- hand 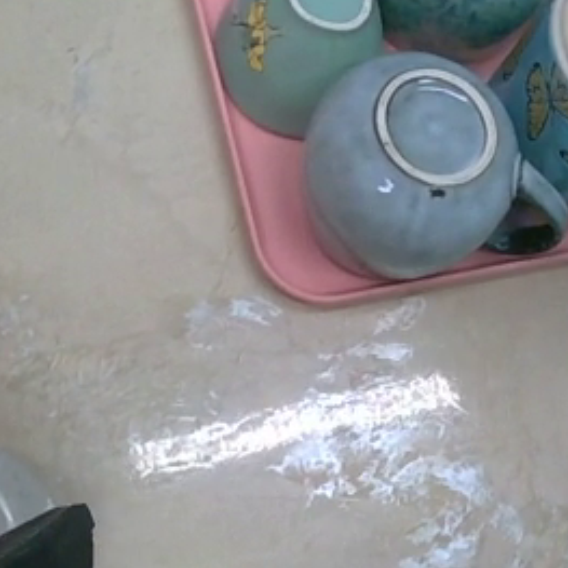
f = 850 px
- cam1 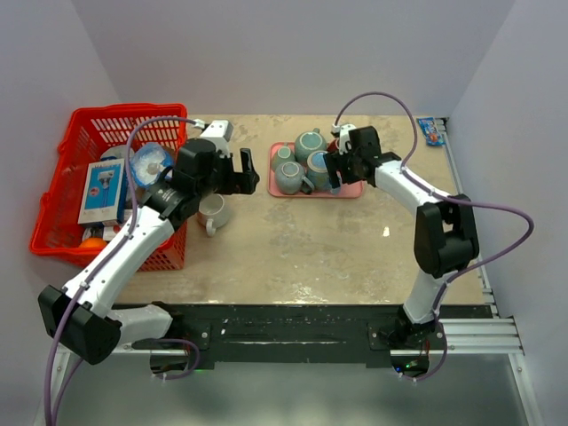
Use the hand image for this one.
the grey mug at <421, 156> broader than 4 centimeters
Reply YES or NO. YES
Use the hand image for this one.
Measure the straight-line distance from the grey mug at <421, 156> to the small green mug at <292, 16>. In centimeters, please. 9.4 centimeters
